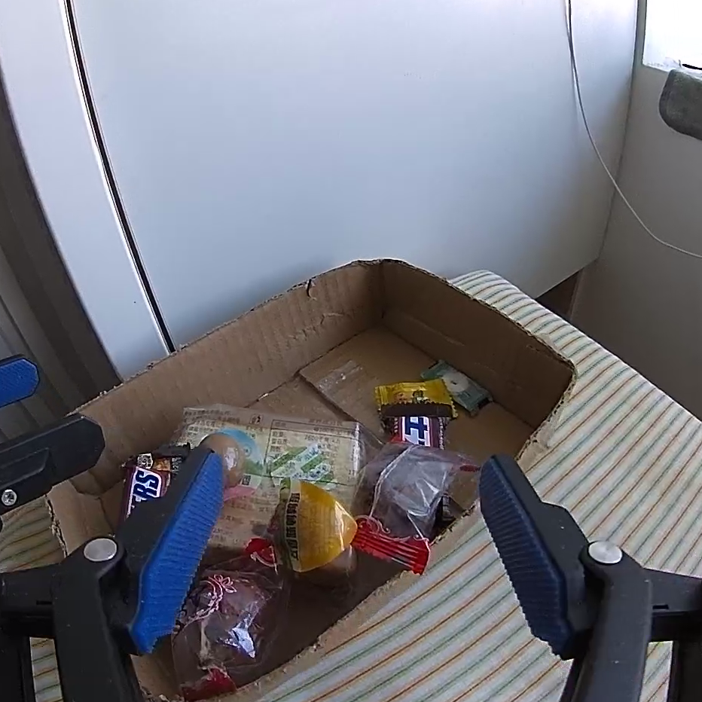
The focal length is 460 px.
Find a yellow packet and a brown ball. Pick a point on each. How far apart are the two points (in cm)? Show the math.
Yellow packet: pixel (316, 528), depth ≈ 17.2 cm
Brown ball: pixel (224, 440), depth ≈ 21.5 cm
Offset across the image ≈ 5.4 cm
Depth offset = 21.5 − 17.2 = 4.3 cm
Total distance = √(offset across the image² + depth offset²) = √(5.4² + 4.3²) = 6.9 cm
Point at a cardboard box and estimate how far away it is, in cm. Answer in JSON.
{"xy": [312, 351], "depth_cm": 32.1}
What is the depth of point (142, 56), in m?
0.190
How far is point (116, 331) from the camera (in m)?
0.260
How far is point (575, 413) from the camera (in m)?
0.279
